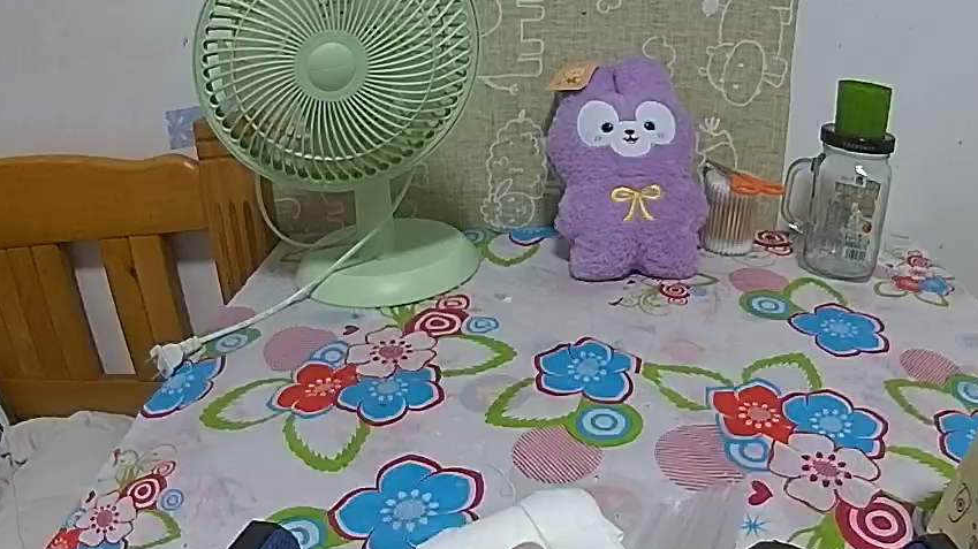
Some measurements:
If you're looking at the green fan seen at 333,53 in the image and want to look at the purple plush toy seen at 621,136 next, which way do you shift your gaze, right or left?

Right.

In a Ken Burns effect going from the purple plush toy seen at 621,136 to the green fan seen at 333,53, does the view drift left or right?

Left.

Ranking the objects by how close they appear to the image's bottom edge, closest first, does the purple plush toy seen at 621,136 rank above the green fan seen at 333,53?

Yes.

